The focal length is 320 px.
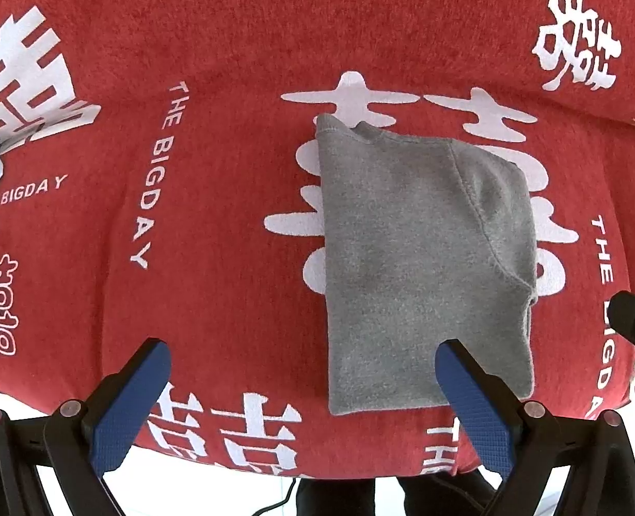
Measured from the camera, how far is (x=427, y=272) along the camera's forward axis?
0.275 m

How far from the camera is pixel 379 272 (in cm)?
27.6

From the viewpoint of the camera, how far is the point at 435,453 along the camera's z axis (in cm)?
29.7

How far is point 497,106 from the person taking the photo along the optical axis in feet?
1.251

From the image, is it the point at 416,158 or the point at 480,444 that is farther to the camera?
the point at 416,158

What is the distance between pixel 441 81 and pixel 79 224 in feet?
1.869

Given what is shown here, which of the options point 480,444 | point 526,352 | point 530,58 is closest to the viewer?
point 480,444

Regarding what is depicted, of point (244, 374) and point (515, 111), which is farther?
point (515, 111)

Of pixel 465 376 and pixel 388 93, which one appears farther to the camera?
pixel 388 93

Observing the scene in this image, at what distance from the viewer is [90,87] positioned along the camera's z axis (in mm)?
349

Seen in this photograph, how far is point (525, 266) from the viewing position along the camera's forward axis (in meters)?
0.275

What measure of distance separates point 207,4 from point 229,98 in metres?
0.154

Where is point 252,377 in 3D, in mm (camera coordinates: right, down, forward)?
(-67, 124, 308)

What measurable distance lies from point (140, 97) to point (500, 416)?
22.14 inches

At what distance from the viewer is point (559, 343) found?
29.6cm

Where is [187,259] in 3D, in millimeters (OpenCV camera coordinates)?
(-148, 2, 341)

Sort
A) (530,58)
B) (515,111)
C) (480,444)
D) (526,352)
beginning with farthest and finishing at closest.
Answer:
(515,111) > (530,58) > (526,352) > (480,444)

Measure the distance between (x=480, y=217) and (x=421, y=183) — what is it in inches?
2.71

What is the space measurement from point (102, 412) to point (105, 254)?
0.381 metres

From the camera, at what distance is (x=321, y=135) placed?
32.0 cm

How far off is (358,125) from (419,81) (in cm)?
14.3

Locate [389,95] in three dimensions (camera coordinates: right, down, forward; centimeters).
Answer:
(10.1, -22.1, 38.6)

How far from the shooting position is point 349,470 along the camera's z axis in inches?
12.06
